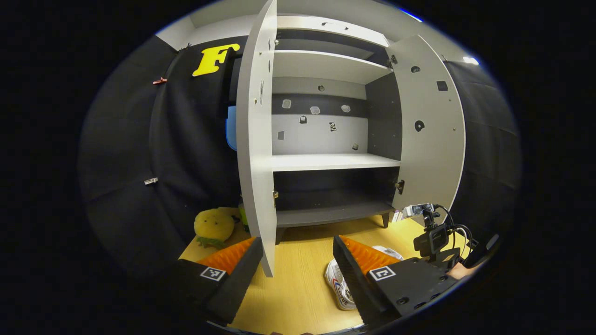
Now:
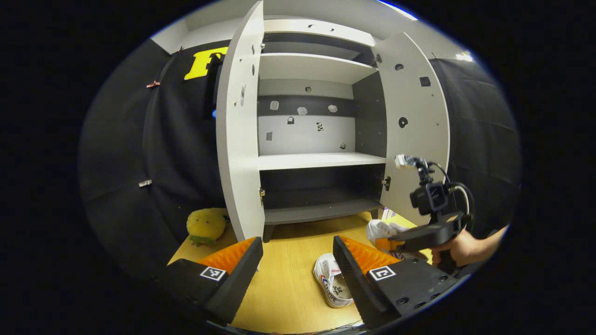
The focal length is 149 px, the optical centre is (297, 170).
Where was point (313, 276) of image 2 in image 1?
[324, 279]
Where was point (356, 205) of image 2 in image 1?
[368, 208]
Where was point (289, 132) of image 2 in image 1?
[302, 132]
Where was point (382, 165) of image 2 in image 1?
[396, 169]
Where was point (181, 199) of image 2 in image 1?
[188, 198]
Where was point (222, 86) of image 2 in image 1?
[243, 81]
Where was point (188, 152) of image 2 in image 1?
[196, 151]
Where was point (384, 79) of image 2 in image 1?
[399, 81]
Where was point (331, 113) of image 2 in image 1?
[344, 113]
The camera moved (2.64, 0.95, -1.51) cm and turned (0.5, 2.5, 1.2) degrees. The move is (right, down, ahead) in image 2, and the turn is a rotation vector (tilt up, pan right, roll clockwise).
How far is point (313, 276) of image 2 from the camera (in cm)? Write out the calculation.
Match in image 1: (324, 279)
Lens distortion: too large to triangulate
Depth by eye ≈ 33.0 cm
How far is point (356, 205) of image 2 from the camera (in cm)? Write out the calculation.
Match in image 1: (368, 208)
Lens distortion: too large to triangulate
Depth by eye ≈ 52.4 cm
